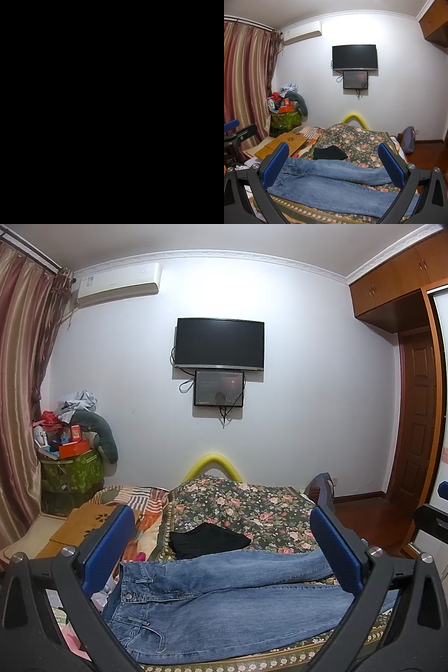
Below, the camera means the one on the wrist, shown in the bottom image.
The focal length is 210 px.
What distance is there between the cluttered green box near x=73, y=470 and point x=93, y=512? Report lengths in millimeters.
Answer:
679 millimeters.
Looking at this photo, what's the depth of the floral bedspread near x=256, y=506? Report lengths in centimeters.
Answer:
96.3 centimeters.
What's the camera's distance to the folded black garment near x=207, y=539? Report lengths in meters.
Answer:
0.728 meters.
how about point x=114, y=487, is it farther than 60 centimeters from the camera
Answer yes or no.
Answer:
Yes.
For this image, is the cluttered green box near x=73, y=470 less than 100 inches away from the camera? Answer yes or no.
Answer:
Yes.
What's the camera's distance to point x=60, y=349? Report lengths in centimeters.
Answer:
146.5 centimeters.
